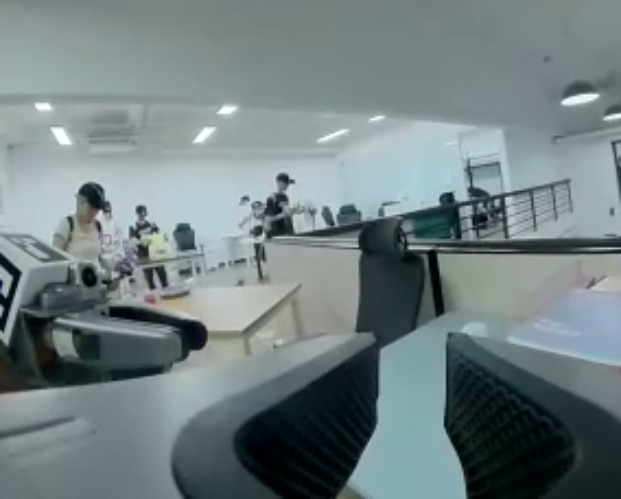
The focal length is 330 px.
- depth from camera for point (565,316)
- approximately 0.47 m
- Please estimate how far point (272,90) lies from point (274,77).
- approximately 0.12 m
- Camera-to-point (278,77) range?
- approximately 2.70 m
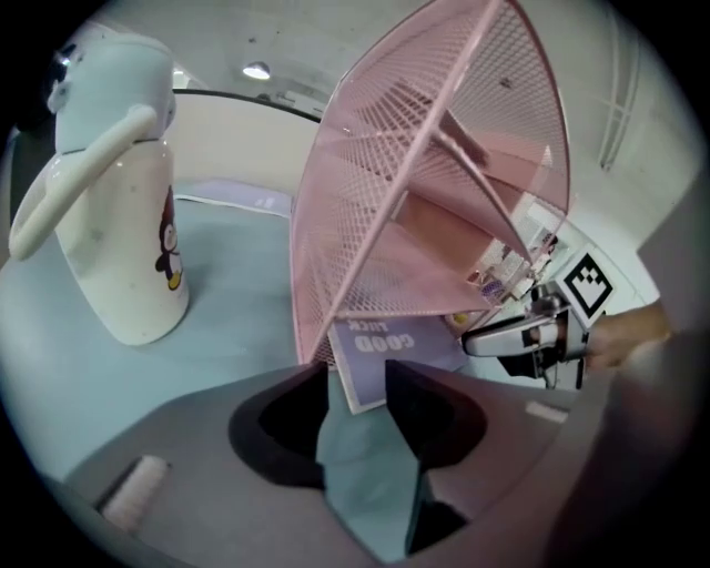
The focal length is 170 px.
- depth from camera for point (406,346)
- approximately 0.18 m
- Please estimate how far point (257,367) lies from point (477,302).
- approximately 0.23 m
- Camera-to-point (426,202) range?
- approximately 0.31 m
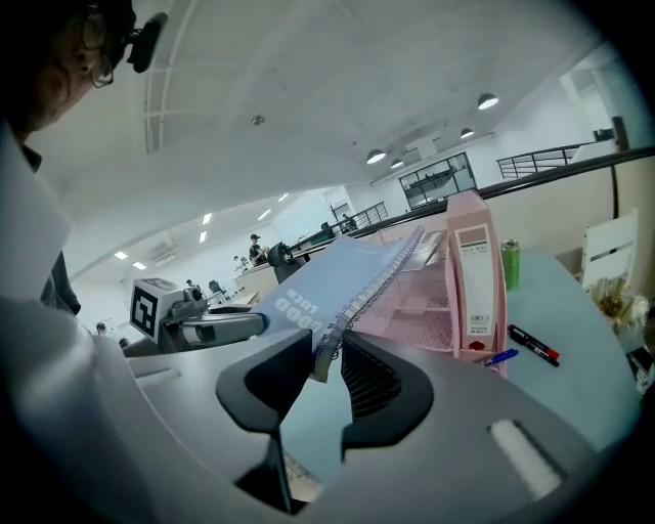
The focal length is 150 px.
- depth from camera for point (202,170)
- approximately 1.87 m
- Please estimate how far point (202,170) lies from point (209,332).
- approximately 2.97 m
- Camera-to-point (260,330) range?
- approximately 0.16 m
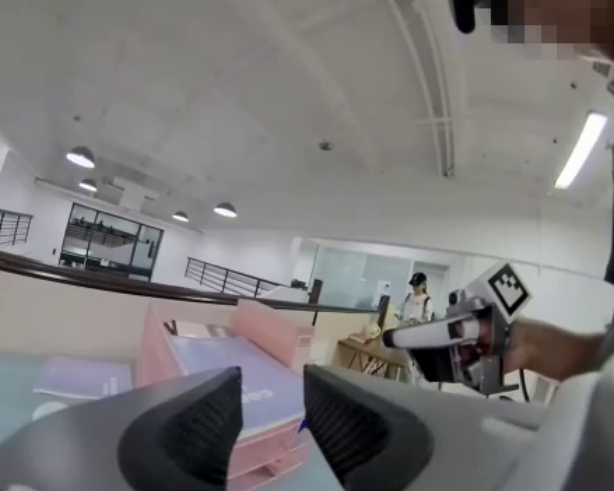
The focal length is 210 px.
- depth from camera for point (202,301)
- approximately 0.72 m
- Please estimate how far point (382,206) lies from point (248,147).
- approximately 2.85 m
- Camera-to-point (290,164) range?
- approximately 4.46 m
